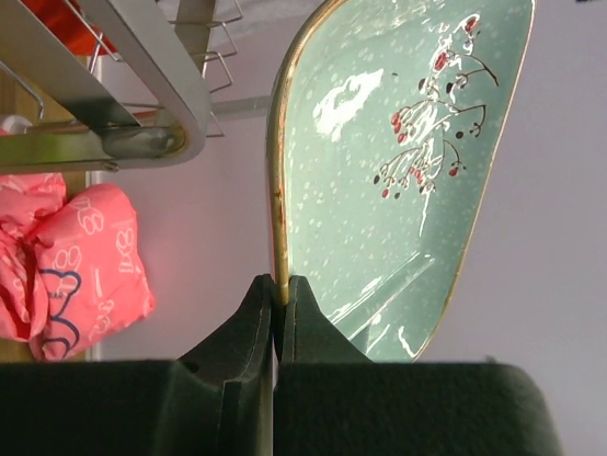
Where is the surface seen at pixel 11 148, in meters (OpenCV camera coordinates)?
(-0.149, -0.040, 0.216)

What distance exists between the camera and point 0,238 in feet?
1.673

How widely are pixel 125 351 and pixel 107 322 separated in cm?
11.4

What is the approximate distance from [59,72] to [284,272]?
0.433 ft

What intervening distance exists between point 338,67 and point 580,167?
22.46 inches

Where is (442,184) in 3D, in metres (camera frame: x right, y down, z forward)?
(0.066, -0.020, 0.204)

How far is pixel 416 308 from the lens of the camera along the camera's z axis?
24.4 centimetres

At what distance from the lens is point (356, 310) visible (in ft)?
0.663

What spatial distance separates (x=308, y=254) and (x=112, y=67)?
724mm

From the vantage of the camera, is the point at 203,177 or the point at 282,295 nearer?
the point at 282,295

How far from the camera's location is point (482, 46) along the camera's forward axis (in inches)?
6.26

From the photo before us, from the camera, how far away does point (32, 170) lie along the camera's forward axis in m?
0.218

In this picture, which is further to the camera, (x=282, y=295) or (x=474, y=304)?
(x=474, y=304)

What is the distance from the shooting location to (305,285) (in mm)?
131

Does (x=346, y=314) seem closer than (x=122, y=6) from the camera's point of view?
No

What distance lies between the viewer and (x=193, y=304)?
712mm

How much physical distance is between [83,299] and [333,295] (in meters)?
0.515

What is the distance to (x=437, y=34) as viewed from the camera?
14.7 centimetres

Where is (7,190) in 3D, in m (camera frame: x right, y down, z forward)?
(-0.341, -0.043, 0.488)

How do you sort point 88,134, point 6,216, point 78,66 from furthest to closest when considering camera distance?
point 6,216, point 88,134, point 78,66

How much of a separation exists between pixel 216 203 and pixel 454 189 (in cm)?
54.1

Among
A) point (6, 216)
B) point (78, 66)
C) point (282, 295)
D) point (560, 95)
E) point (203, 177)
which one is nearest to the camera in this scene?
point (282, 295)

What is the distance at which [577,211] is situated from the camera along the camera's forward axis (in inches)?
22.58
